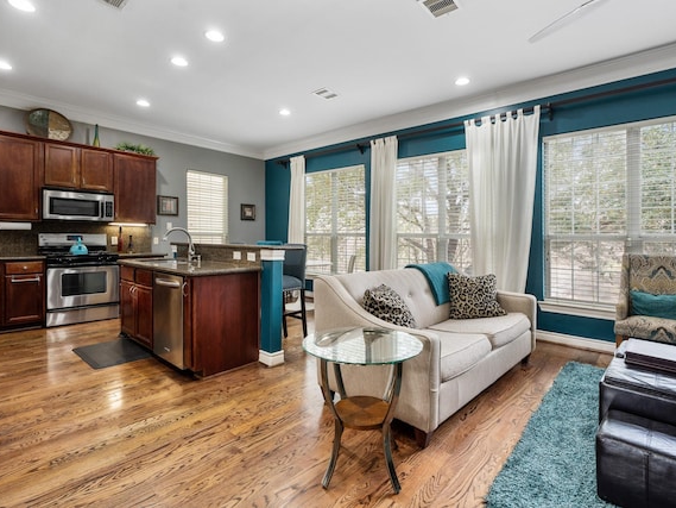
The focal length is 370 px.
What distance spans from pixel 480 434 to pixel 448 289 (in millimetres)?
1382

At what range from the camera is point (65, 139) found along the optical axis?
193 inches

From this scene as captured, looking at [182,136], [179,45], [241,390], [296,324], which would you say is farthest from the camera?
[182,136]

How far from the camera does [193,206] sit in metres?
6.38

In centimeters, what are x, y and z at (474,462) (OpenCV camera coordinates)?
(71, 108, 191)

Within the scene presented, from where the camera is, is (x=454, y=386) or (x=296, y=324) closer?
(x=454, y=386)

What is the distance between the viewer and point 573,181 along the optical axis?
3880 mm

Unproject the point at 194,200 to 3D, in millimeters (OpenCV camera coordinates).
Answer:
(-2483, -923, 6405)

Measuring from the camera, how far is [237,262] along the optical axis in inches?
141

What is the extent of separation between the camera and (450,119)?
15.6ft

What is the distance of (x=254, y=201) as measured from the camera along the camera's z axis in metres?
7.28

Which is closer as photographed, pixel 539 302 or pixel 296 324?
pixel 539 302

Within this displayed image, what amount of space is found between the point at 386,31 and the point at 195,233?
15.4ft

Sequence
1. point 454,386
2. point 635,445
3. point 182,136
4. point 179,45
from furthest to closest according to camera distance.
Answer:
point 182,136 → point 179,45 → point 454,386 → point 635,445

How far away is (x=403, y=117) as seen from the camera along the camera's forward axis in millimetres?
5192

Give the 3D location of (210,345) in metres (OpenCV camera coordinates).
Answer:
(-1.05, 0.76, 3.06)

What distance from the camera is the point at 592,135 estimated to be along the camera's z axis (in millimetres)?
3753

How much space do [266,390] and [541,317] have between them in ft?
10.3

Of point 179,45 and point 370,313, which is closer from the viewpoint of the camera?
point 370,313

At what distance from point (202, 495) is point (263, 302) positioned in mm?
1791

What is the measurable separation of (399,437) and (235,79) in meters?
3.84

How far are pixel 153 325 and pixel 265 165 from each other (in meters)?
4.73

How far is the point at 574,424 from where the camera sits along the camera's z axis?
2.24 meters
